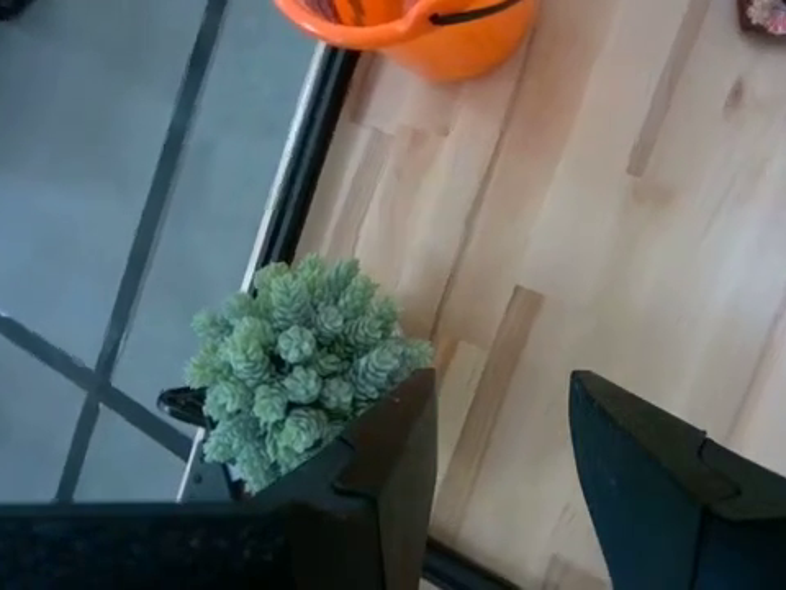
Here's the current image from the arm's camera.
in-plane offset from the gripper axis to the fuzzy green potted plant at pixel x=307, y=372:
Left: 91 mm and down: 79 mm
